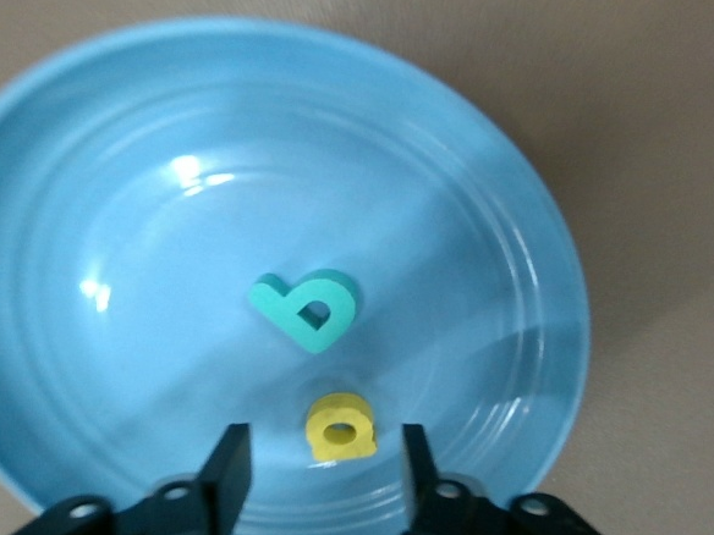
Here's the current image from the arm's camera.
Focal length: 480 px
Does the blue plate at pixel (106, 191) lie beyond 0.3 m of the camera?
Nope
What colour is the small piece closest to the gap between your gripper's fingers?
It is yellow.
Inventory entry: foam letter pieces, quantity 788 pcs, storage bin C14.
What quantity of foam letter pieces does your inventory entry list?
The entry lists 788 pcs.
I'd like the distance from the camera to point (413, 506). Answer in a sentence.
The estimated depth of point (413, 506) from the camera is 0.117 m.
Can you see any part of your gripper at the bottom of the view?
Yes, both fingers are visible.
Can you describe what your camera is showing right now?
A blue plate sits on a brownish surface with a teal letter-like piece and a small yellow piece with a hole on it, and two black gripper fingers reach in from the bottom.
does the camera sit more than 0.31 m from point (38, 37)
Nope
Point (413, 506) and the blue plate at pixel (106, 191): distance? Answer in a sentence.
The Euclidean distance from point (413, 506) to the blue plate at pixel (106, 191) measures 0.124 m.
